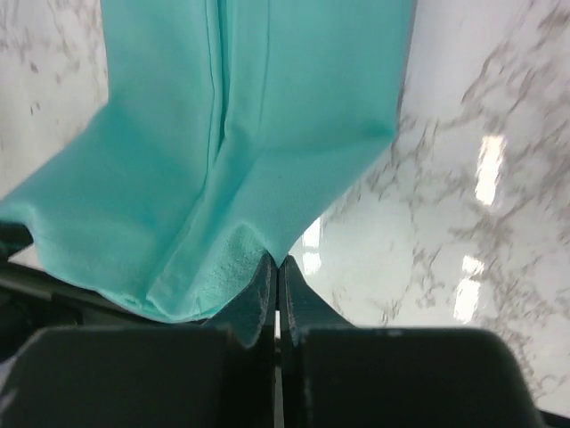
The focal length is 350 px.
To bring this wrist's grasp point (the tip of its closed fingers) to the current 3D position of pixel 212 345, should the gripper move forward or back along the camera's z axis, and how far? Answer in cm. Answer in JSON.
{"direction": "back", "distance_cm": 11.6}

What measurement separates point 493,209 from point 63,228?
0.249 m

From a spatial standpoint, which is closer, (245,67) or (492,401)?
(492,401)

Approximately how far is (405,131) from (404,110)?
13 millimetres

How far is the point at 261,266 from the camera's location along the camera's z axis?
0.418 ft

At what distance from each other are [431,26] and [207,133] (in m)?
0.153

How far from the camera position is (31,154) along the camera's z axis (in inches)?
14.00

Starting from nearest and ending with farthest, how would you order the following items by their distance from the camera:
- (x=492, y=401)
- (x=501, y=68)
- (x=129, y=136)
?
(x=492, y=401) → (x=501, y=68) → (x=129, y=136)

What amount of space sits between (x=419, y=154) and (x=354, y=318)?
0.127 m

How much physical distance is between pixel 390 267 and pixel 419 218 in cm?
4.0

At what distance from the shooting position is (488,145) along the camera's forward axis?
19.5 cm

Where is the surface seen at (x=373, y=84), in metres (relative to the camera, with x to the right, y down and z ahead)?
(0.053, -0.077, 0.205)

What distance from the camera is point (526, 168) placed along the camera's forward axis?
0.191 meters

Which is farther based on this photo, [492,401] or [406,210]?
[406,210]

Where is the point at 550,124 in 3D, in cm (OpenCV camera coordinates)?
(14.1, -4.8, 18.2)

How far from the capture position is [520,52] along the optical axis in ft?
0.586

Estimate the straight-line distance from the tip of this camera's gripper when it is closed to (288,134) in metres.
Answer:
0.105

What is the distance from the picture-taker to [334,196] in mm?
214

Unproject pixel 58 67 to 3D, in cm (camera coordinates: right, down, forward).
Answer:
(-20.2, -13.2, 30.9)

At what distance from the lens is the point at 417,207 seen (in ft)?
0.721

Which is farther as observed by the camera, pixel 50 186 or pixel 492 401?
pixel 50 186

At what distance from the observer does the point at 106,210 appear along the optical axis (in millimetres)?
211

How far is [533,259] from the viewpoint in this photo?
0.201 meters

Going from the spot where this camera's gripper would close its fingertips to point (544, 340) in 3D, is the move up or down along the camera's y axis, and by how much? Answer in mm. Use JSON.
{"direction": "down", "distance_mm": 56}

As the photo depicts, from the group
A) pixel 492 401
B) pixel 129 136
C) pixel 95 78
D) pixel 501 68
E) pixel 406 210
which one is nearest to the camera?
pixel 492 401

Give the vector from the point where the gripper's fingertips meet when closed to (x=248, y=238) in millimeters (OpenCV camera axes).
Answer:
(-14, -10, 8)

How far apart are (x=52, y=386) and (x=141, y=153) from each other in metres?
0.236
